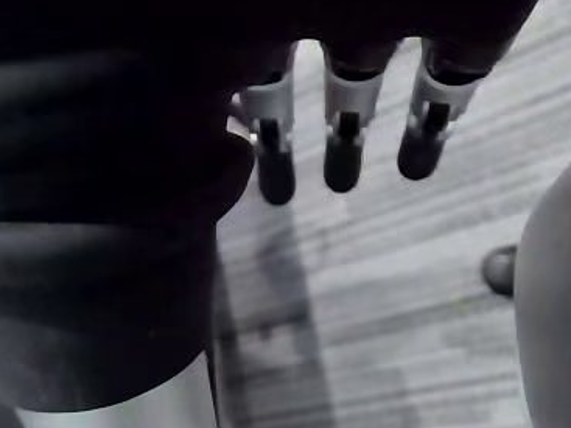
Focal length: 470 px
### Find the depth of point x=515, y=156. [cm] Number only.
58

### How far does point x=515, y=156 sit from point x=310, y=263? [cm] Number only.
33

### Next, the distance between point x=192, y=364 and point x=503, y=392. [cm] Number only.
58

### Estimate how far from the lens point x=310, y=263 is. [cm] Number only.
72

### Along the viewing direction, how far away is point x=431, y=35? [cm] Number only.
8

